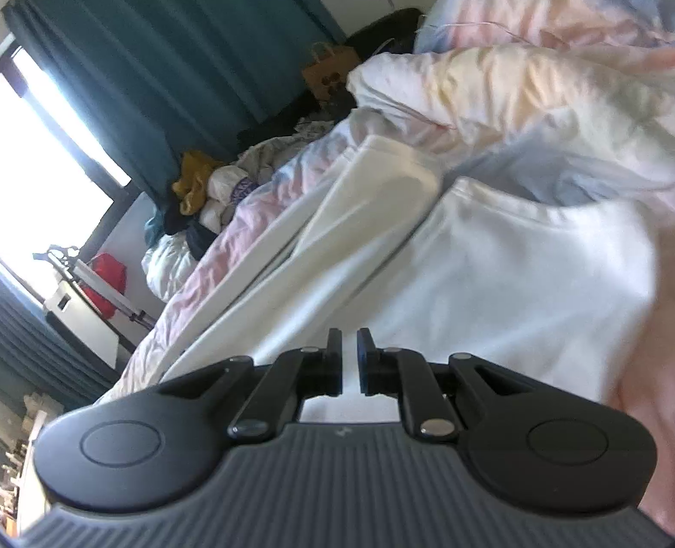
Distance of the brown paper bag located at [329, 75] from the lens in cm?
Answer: Approximately 119.1 cm.
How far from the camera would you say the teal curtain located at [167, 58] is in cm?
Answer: Approximately 106.3 cm.
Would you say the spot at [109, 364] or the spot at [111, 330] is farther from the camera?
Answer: The spot at [111, 330].
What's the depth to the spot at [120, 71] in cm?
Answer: Approximately 98.2 cm.
